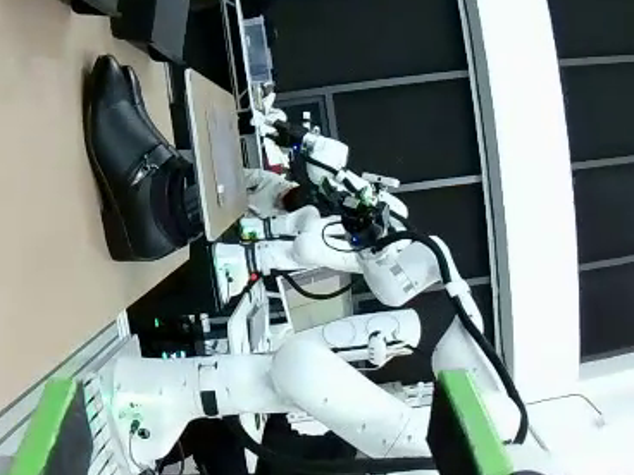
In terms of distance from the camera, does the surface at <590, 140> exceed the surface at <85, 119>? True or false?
True
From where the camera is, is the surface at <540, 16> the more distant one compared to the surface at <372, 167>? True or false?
False
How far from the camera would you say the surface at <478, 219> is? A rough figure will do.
Around 493 centimetres
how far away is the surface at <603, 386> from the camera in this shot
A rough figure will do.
Around 451 centimetres
